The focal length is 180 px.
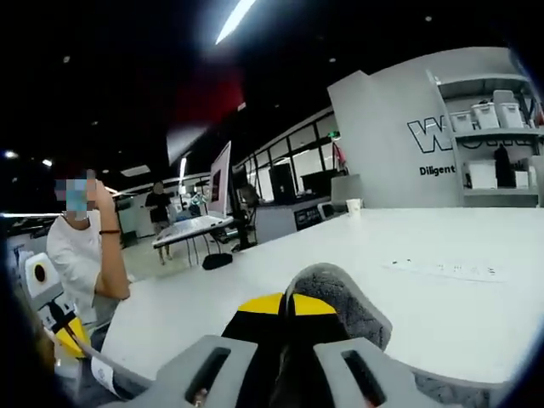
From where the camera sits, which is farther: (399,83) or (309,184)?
(309,184)

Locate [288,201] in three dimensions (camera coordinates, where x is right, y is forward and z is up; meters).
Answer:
(0.124, 2.547, 0.140)

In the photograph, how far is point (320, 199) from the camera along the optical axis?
8.056ft

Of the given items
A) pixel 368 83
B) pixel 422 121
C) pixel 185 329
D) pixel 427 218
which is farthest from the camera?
pixel 368 83

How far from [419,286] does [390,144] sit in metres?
2.40

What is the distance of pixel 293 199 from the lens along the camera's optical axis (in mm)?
2735

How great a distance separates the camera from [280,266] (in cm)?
45.0

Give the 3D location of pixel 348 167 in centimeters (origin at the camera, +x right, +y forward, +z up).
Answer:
(103.8, 250.8, 67.3)

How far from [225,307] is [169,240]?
27.4 centimetres

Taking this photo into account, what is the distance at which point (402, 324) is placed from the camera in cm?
15.8

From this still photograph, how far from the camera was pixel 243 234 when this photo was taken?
72.1 cm

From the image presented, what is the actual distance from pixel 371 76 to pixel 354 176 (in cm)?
168.1

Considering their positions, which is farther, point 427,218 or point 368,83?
point 368,83

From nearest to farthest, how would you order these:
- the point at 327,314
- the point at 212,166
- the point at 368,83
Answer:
1. the point at 327,314
2. the point at 212,166
3. the point at 368,83

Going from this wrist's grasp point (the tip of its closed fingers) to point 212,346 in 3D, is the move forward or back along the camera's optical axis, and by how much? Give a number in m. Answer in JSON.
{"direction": "back", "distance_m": 0.078}

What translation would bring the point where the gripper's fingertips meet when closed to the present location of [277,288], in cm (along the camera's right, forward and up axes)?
(-1.6, 21.1, -9.9)

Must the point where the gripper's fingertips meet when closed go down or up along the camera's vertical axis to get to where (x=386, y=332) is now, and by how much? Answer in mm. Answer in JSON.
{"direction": "down", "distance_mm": 32}

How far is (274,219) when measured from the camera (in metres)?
2.56

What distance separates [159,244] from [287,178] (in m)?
2.57

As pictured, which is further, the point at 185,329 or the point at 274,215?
the point at 274,215

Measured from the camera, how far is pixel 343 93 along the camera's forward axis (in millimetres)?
2243

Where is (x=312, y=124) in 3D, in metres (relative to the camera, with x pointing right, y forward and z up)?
(0.761, 3.810, 2.040)

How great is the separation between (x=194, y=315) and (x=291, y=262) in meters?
0.28

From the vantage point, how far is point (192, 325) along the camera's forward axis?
236 millimetres

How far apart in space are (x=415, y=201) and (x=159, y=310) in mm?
2719

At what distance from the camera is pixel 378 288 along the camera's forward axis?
25.7 cm

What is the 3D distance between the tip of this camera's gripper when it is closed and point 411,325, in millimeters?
184
